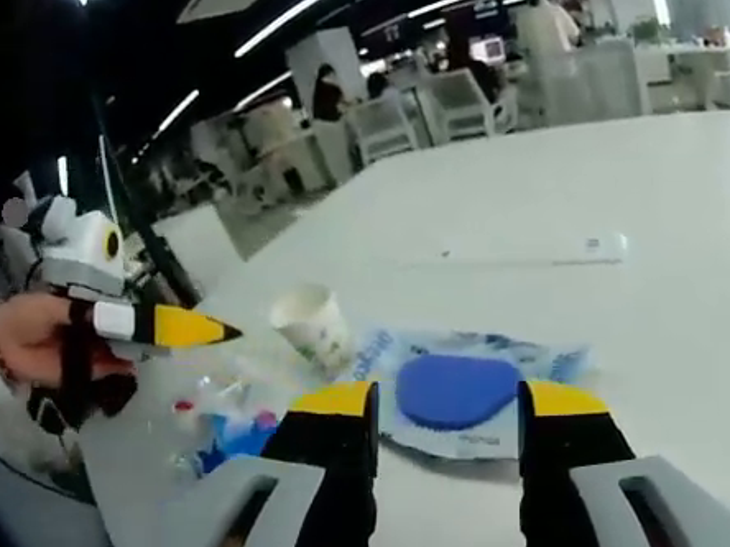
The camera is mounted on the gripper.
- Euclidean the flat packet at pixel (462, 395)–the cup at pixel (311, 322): 0.5 ft
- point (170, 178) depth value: 15.6 ft
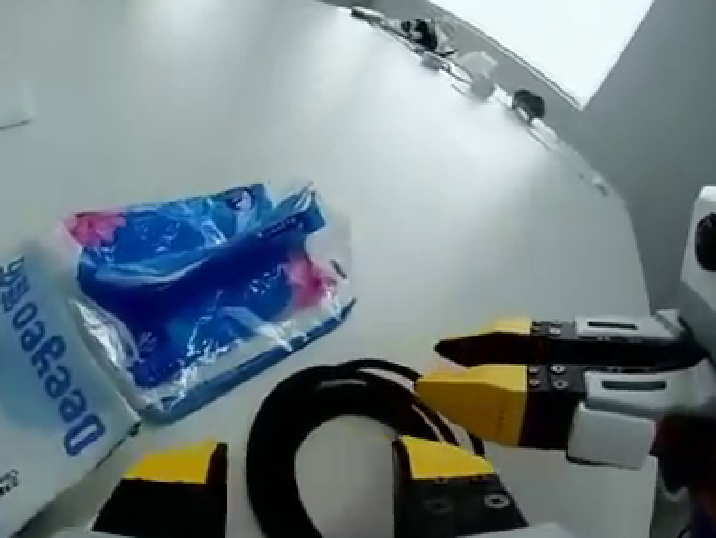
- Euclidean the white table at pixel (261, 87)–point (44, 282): 1.1 ft
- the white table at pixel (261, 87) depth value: 1.2 ft
